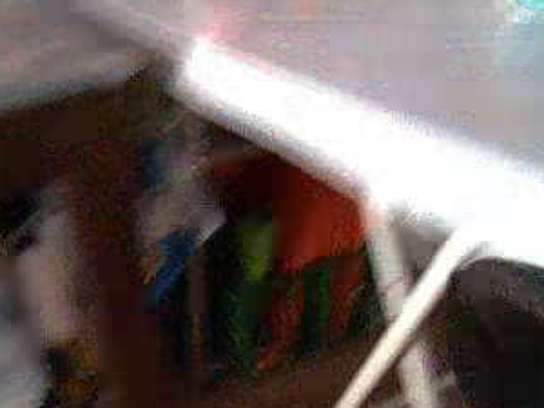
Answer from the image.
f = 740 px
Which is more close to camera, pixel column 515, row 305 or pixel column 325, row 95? pixel column 515, row 305
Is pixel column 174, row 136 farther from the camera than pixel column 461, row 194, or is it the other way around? pixel column 174, row 136
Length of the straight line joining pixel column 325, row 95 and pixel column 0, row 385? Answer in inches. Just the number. 26.6
